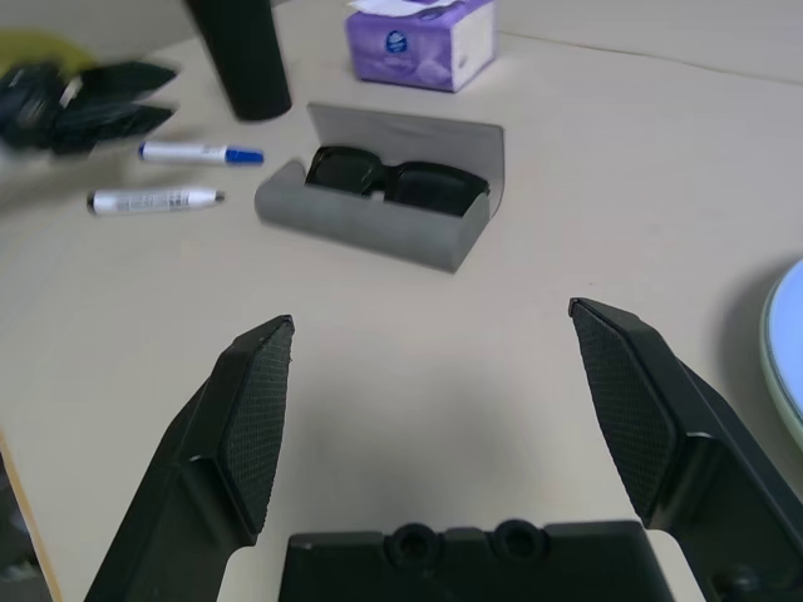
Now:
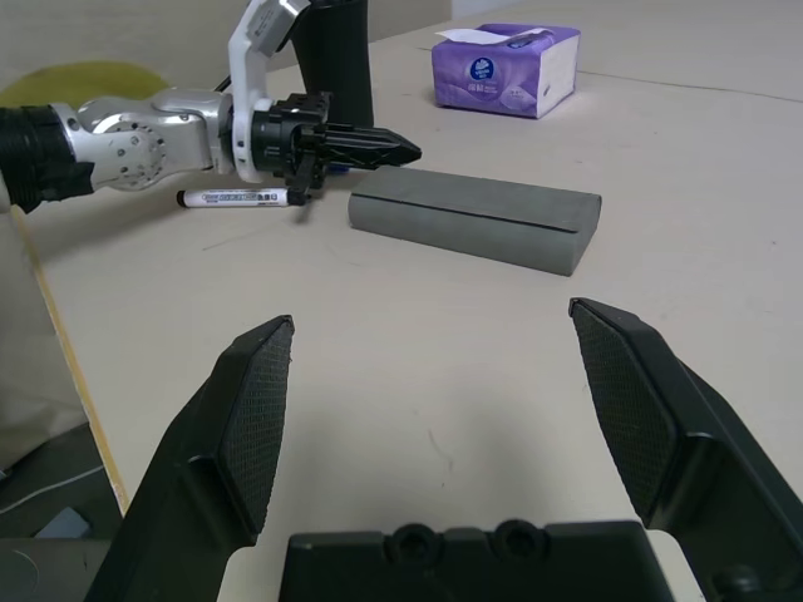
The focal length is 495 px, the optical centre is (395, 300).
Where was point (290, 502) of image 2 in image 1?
hidden
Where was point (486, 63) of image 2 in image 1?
[399, 36]
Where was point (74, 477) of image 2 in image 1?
hidden
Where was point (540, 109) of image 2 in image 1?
[457, 82]
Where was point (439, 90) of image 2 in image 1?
[356, 64]
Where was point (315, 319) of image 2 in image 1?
[222, 331]
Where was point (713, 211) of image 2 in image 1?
[606, 195]
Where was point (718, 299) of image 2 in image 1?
[596, 291]
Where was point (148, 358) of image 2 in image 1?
[60, 382]
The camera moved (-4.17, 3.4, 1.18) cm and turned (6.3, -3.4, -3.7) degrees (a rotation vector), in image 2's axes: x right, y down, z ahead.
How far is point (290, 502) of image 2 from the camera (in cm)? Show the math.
In image 1: hidden, so can't triangulate
Depth ~ 19.7 cm
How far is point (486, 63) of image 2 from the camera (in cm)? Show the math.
In image 1: (399, 36)
Lens distortion: small
Without the rotation = (399, 36) rotated by (-6.3, 3.4, 3.7) degrees = (442, 103)
Disparity in x = 442 - 486 = -44 px
Pixels from centre = 442 - 395 = 47 px
Depth = (focal length * move right - pixels from centre * move ahead) / disparity = (495 * (-4.17) - 47 * 1.18) / (-44) = (-2064.15 - 55.46) / (-44) = -2119.61 / (-44) = 48.2 cm
